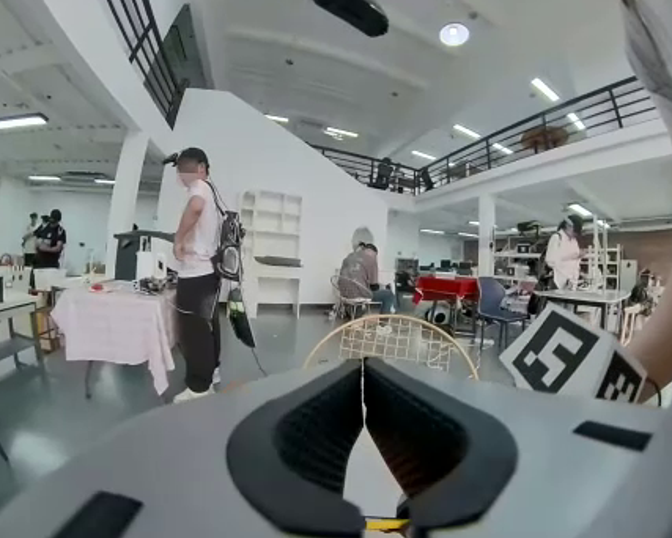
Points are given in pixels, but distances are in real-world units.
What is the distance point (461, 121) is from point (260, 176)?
663.1 cm

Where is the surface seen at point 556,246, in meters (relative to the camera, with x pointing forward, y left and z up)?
(1.812, -2.221, 0.196)

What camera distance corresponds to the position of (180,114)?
3.15 m

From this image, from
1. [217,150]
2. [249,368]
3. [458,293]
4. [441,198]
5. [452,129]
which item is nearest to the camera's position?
[249,368]

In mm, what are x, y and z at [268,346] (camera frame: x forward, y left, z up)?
(2349, 689, -790)

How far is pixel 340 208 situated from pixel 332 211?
0.17 meters

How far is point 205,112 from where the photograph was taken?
3.27m

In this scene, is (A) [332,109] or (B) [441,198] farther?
(A) [332,109]

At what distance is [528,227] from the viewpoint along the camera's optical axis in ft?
10.56

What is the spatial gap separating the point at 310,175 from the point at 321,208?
1.982 ft

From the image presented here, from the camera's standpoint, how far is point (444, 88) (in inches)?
198.22

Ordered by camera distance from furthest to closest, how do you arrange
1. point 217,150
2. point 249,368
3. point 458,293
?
point 217,150, point 458,293, point 249,368

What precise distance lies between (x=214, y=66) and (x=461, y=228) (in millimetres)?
8339

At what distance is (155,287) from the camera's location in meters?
1.21

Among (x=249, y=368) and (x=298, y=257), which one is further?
(x=298, y=257)

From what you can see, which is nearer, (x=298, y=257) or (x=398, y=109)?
(x=298, y=257)

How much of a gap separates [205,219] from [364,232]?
326.6 centimetres

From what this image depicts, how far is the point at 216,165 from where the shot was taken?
11.056ft

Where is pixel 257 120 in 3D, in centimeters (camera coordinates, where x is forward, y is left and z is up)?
(354.3, 139.2, 249.6)

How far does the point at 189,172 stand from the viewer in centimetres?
128.7

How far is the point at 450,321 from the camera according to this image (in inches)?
123.54

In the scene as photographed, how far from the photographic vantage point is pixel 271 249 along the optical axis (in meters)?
3.63

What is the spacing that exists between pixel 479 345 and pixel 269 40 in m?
7.32
